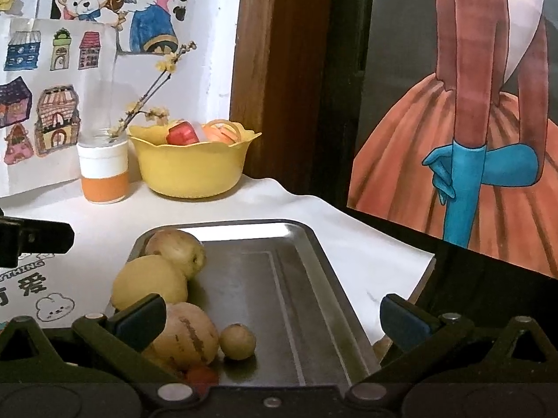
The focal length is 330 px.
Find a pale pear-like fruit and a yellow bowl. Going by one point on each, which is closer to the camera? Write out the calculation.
Pale pear-like fruit: at (179, 246), depth ≈ 28.2 cm
Yellow bowl: at (198, 170), depth ≈ 45.9 cm
Depths: 28.2 < 45.9
Answer: pale pear-like fruit
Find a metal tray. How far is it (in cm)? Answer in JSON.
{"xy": [267, 276], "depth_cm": 32.4}
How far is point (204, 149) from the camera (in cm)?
43.6
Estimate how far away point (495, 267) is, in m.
0.599
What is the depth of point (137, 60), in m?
0.486
